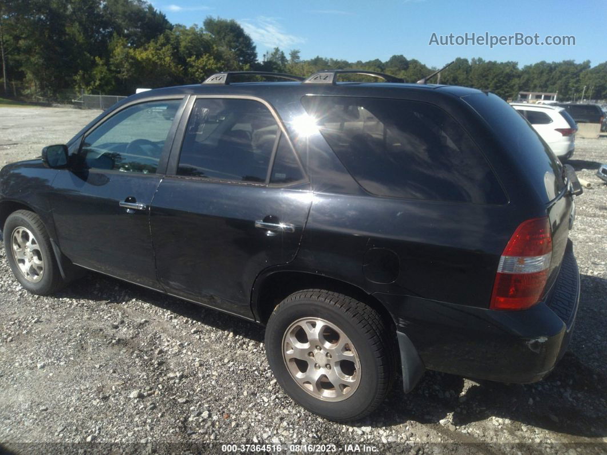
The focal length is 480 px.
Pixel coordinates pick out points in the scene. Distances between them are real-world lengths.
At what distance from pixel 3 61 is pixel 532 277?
63273 millimetres

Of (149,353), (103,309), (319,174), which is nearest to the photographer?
(319,174)

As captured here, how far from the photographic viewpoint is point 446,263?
231 cm

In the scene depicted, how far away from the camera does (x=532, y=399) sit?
118 inches

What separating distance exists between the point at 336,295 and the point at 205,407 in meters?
1.11

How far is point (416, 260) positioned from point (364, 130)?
784mm

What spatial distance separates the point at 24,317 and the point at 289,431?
2.60 metres

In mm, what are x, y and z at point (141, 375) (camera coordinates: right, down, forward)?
(-1097, 1002, 3223)

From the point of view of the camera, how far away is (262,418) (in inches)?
112

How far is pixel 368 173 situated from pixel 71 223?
2607 mm

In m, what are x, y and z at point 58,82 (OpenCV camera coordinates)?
(-27.02, -15.99, 52.62)

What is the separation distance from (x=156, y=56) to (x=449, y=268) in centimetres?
5730

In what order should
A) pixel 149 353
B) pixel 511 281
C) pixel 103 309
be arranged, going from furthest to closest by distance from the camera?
pixel 103 309 → pixel 149 353 → pixel 511 281

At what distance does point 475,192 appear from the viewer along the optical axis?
2.32 meters

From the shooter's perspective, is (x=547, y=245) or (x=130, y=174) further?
(x=130, y=174)

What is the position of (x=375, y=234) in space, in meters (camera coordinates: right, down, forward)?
(0.37, 0.04, 2.45)

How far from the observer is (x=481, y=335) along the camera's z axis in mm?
2307

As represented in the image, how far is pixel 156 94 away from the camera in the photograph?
11.8 feet

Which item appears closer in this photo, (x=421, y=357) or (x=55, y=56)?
(x=421, y=357)

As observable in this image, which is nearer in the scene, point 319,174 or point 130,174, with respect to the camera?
point 319,174

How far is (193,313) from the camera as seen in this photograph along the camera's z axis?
13.5 feet

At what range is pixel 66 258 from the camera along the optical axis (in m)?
4.14

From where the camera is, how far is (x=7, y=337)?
3.68 metres
